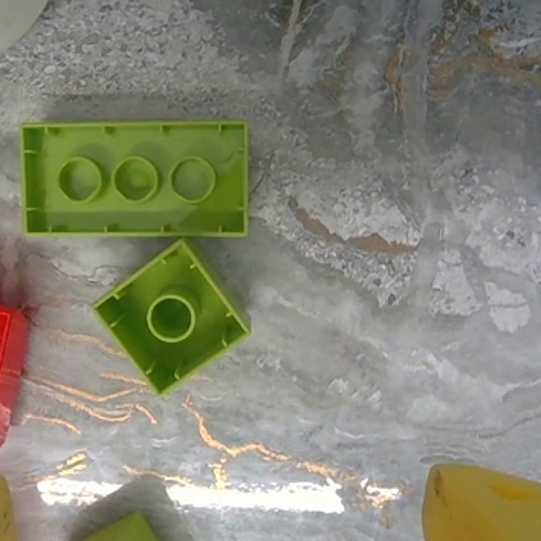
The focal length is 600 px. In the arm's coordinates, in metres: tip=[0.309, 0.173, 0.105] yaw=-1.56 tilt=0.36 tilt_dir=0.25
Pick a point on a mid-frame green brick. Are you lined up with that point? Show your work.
Mid-frame green brick: pixel (171, 315)
Where the gripper would land: (241, 361)
Offset right in the picture ≈ -0.019 m
Offset up in the picture ≈ 0.016 m
Picture right, in the arm's axes = (cos(yaw), sin(yaw)) = (cos(-1.56), sin(-1.56)) = (0.011, -1.000)
Picture up, in the arm's axes = (-sin(yaw), cos(yaw)) = (1.000, 0.011)
Move = offset right × picture right + offset up × picture up = -0.019 × (0.011, -1.000) + 0.016 × (1.000, 0.011) = (0.016, 0.019) m
Target = tip + move = (0.309, 0.173) + (0.016, 0.019) = (0.325, 0.192) m
Distance to move = √(0.016² + 0.019²) = 0.025 m
Lined up (within 0.02 m)? 0.025 ≥ 0.02, so no
